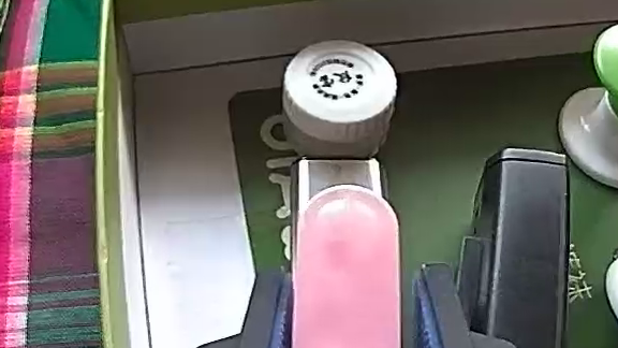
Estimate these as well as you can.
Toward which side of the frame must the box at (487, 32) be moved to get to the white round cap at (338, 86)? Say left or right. left
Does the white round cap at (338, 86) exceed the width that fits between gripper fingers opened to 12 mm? yes
